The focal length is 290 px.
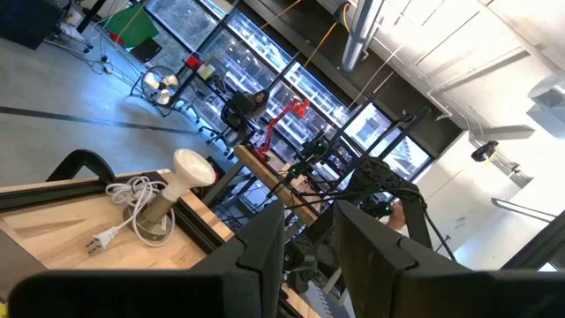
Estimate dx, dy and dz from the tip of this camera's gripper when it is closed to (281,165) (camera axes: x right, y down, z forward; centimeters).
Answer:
(-3.5, 1.2, 219.2)

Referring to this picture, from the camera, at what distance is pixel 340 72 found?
4.332 m

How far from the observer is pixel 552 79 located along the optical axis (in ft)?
7.493

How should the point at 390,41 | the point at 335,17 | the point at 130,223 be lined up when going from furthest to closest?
the point at 335,17 → the point at 390,41 → the point at 130,223

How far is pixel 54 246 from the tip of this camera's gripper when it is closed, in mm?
452

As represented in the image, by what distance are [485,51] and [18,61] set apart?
14.553ft

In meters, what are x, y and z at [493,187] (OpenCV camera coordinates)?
(2.742, 0.341, 3.717)

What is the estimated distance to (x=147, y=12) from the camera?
4549mm

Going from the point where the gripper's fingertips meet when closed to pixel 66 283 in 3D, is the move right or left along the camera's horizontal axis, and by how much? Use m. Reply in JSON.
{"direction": "left", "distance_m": 0.037}

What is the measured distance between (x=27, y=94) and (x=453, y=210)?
4763 mm

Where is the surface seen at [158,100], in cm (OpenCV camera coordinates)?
(-185.0, -90.3, 418.5)

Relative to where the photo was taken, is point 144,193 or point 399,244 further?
point 144,193

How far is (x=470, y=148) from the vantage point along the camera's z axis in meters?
3.891

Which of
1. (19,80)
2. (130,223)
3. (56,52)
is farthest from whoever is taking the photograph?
(56,52)

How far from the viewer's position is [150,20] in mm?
4370

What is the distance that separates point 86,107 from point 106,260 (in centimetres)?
290.0

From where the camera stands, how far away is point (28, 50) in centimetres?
280.0

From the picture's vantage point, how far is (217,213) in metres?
2.406

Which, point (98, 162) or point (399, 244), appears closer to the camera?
point (399, 244)

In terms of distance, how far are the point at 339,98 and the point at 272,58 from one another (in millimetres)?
1206

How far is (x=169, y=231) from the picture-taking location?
60.5 cm

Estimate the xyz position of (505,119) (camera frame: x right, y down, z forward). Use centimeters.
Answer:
(262.1, -49.8, 335.1)

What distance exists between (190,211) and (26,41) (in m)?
3.366

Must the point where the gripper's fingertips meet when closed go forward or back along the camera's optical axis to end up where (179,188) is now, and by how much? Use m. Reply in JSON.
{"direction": "forward", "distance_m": 0.449}

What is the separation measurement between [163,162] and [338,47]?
303.6cm

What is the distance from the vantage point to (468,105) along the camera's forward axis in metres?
3.673

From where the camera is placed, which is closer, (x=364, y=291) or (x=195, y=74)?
(x=364, y=291)
